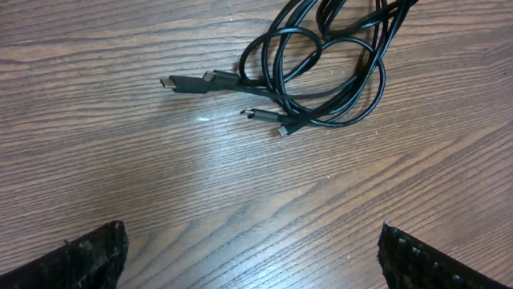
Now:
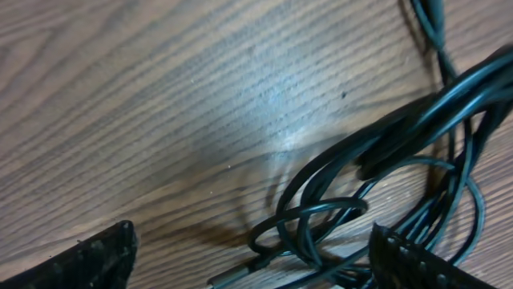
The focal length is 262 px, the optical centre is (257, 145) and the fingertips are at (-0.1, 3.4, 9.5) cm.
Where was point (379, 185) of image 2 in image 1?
[327, 60]
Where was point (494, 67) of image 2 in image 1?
out of view
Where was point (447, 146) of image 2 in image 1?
[372, 38]
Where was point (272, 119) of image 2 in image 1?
out of view
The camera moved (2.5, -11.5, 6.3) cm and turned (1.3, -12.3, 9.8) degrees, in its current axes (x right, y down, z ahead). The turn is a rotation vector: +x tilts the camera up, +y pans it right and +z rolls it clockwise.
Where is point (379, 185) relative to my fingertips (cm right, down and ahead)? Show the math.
Same point in image 1: (327, 60)
Lens distortion: small
With the camera's turn undone = (327, 60) rotated by (-1.3, 12.3, -9.8) degrees = (374, 44)
Shift in y = 44 - 185 = -141 px
Pixels from centre = 44 - 145 = -101 px
Depth = (focal length · move down - pixels from centre · move ahead) / shift = (262 · (-11.5) - (-101) · 6.3) / (-141) = (-3013 - (-636.3)) / (-141) = -2376.7 / (-141) = 16.9 cm
Right of the camera = (x - centre x) · depth / focal length = (379 - 257) · 16.9 / 262 = 7.9 cm
Down from the camera = (y - centre y) · depth / focal length = (185 - 145) · 16.9 / 262 = 2.6 cm
From the fingertips = (right, down, depth) - fingertips = (7.9, 2.6, 16.9) - (-0.1, 3.4, 9.5) = (8.0, -0.8, 7.4) cm
Would the fingertips close on that exact spot? no
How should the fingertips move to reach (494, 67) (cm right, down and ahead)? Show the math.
Same point in image 1: out of view, so can't triangulate
Estimated depth ≈ 7.7 cm
Right of the camera = (x - centre x) · depth / focal length = (494 - 257) · 7.7 / 262 = 7.0 cm
Down from the camera = (y - centre y) · depth / focal length = (67 - 145) · 7.7 / 262 = -2.3 cm
From the fingertips = (right, down, depth) - fingertips = (7.0, -2.3, 7.7) - (-0.1, 3.4, 9.5) = (7.1, -5.7, -1.8) cm
Would the fingertips close on that exact spot? no
